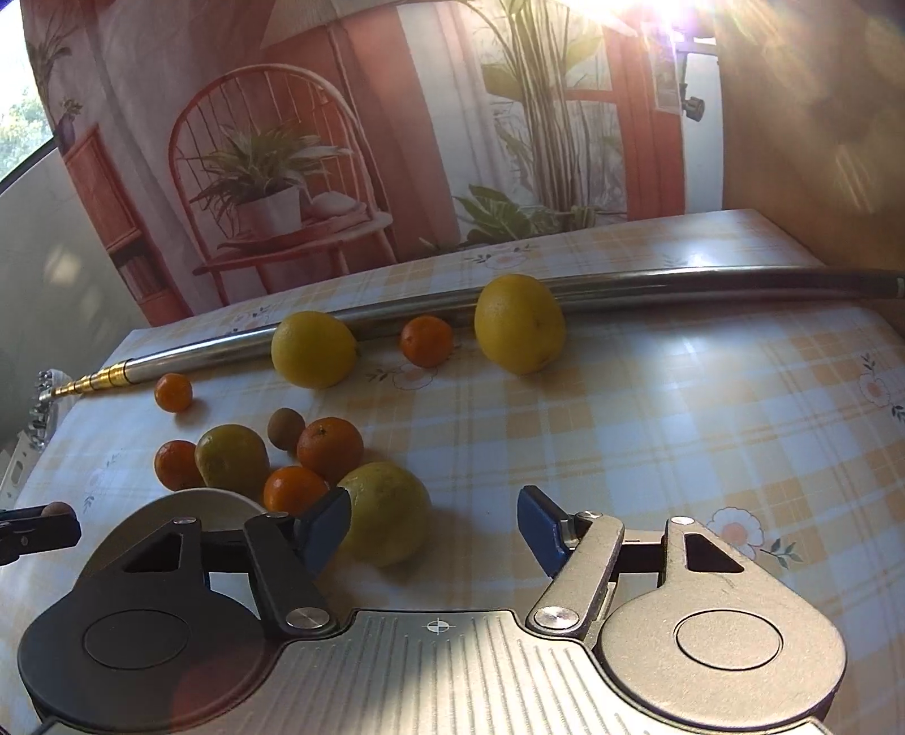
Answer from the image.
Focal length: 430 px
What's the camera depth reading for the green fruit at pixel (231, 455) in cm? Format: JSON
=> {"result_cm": 21.9}
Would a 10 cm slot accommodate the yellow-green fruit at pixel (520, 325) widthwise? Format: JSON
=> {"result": true}
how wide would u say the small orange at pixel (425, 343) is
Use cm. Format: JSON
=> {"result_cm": 3.5}
